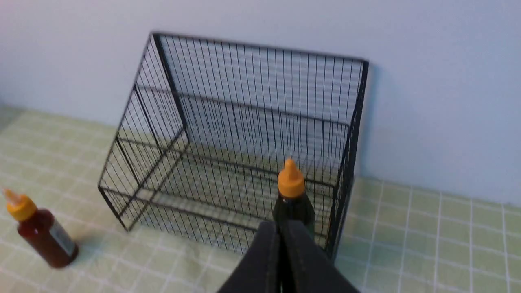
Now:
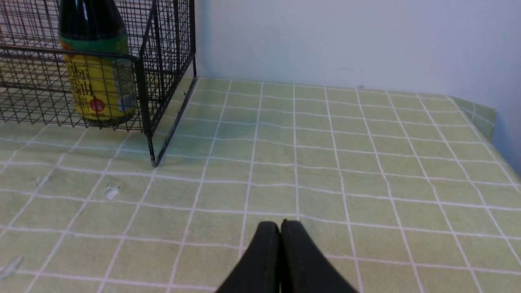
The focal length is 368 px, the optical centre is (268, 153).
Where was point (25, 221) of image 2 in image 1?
out of view
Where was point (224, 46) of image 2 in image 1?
[380, 162]
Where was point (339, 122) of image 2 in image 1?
[480, 256]
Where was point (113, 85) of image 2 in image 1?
hidden
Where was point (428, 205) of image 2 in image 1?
out of view
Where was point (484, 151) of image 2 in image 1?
out of view
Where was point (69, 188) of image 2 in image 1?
out of view
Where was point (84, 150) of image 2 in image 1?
hidden
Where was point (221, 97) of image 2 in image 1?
[373, 210]
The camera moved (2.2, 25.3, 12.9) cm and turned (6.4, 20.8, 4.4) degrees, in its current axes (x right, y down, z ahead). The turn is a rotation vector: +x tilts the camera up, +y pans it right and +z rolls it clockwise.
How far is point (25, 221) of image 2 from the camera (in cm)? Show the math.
Same point in image 1: out of view, so can't triangulate
Depth ~ 32.1 cm
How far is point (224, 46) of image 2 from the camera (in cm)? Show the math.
Same point in image 1: (380, 162)
Lens distortion: small
With the camera's turn undone = (380, 162) rotated by (-6.4, -20.8, -4.4) degrees = (245, 199)
Parallax in y = 199 - 46 = 153 px
Pixels from centre = 199 - 153 = 46 px
Depth = (focal length * move down - pixels from centre * move ahead) / parallax = (368 * 25.3 - 46 * 12.9) / 153 = (9310.4 - 593.4) / 153 = 8717 / 153 = 57.0 cm
